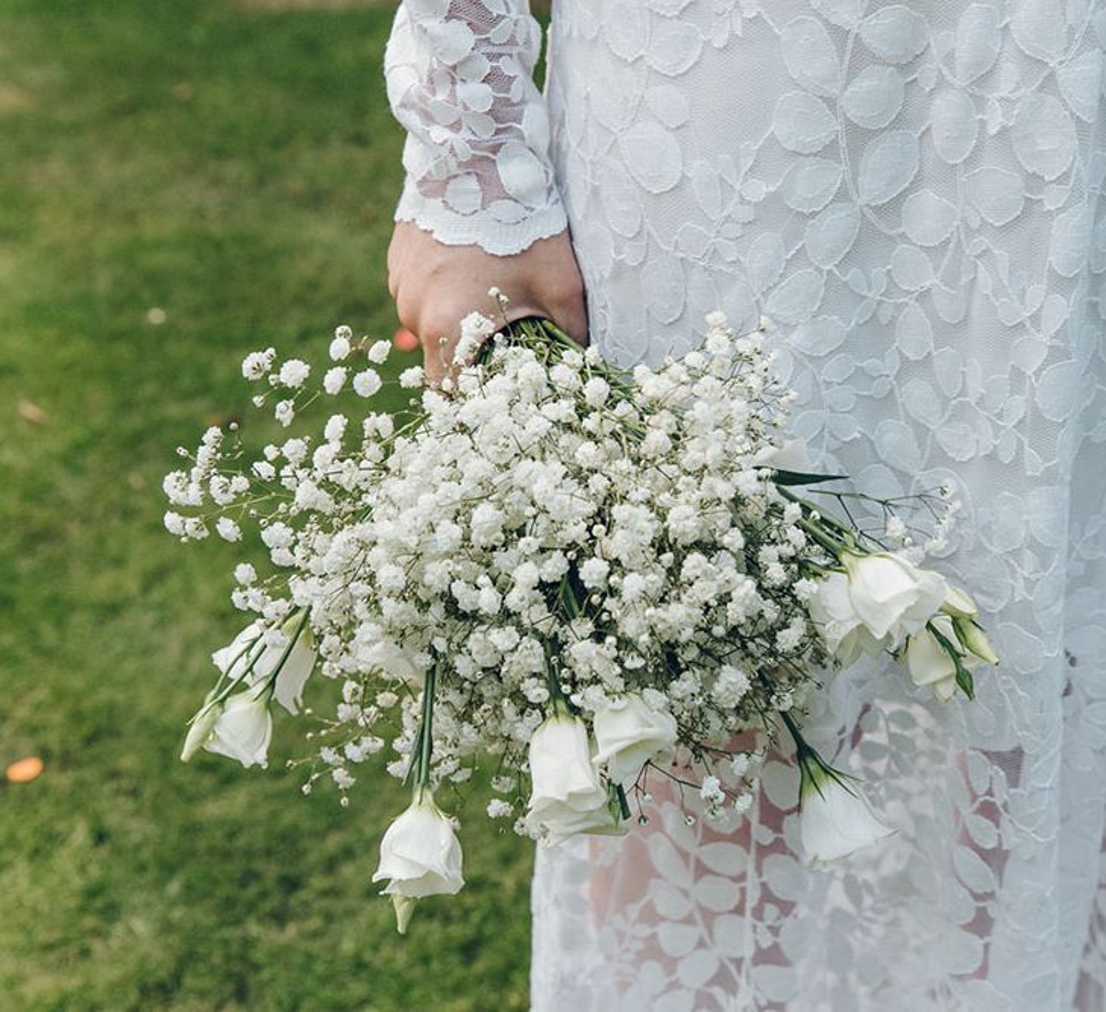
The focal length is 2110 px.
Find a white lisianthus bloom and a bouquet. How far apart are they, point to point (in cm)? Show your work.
White lisianthus bloom: at (419, 856), depth ≈ 85.6 cm
Bouquet: at (559, 586), depth ≈ 88.7 cm
Gap across the image ≈ 12.2 cm
Depth gap = 88.7 - 85.6 = 3.1 cm
Total distance = sqrt(gap across the image^2 + depth gap^2) = sqrt(12.2^2 + 3.1^2) = 12.6 cm
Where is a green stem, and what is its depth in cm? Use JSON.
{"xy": [427, 729], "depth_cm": 87.2}
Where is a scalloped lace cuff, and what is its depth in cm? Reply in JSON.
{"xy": [480, 225], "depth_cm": 99.4}
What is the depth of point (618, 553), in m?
0.846
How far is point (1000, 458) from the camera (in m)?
0.940
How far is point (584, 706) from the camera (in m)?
0.854
